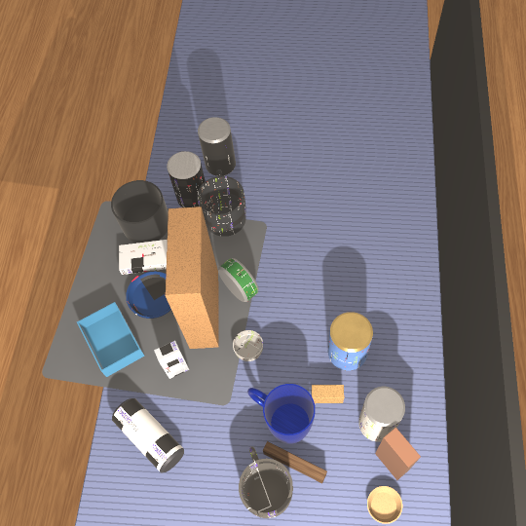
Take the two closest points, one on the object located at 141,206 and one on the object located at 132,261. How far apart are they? 0.007 m
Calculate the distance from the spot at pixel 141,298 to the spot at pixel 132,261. 0.076 m
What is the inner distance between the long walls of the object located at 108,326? 0.073 m
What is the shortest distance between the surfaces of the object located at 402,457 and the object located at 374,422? 0.006 m
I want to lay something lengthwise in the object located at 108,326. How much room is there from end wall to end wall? 0.108 m
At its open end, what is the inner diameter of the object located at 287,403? 0.081 m
